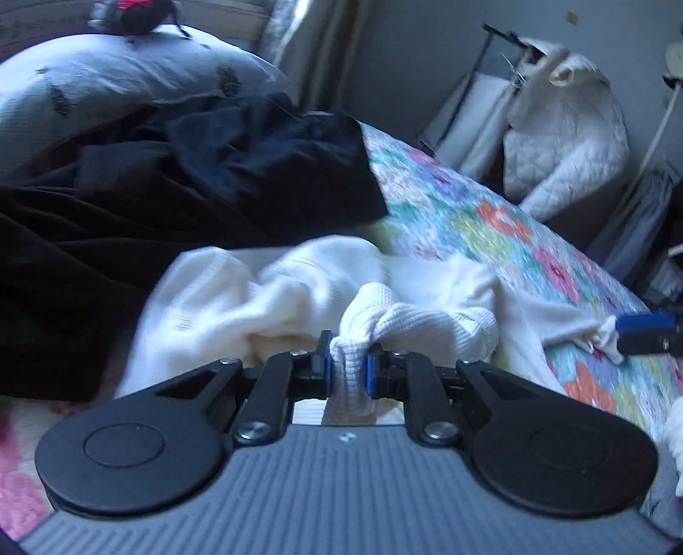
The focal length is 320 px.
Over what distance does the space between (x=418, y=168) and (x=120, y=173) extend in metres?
0.653

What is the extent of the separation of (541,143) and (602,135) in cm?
24.8

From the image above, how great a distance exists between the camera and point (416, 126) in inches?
50.90

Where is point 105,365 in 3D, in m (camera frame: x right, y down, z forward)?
(-0.187, 0.077, 0.188)

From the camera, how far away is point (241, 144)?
370mm

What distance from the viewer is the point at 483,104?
0.963m

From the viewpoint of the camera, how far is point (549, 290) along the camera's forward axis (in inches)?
20.50

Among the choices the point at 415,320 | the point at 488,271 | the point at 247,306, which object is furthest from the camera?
the point at 488,271

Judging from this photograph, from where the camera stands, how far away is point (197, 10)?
2.071ft

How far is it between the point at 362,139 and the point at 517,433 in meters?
0.348

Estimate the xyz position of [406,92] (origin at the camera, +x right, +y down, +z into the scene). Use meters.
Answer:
(0.265, -0.760, 1.241)

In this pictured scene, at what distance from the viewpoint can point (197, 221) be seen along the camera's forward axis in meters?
0.264

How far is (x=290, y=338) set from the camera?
226 mm

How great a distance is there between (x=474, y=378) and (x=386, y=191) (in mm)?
531

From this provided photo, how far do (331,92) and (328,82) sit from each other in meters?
0.058

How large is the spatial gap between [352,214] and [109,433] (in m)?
0.340

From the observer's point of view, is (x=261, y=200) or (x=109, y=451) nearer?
(x=109, y=451)

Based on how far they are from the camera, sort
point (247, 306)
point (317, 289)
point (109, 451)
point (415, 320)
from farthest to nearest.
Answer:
point (317, 289) > point (247, 306) > point (415, 320) > point (109, 451)

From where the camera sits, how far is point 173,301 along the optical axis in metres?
0.194

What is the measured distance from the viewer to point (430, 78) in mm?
1176

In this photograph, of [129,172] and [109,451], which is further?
[129,172]

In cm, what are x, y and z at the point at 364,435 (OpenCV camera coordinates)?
(0.4, 3.5, 6.0)

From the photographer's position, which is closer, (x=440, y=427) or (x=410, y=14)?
(x=440, y=427)
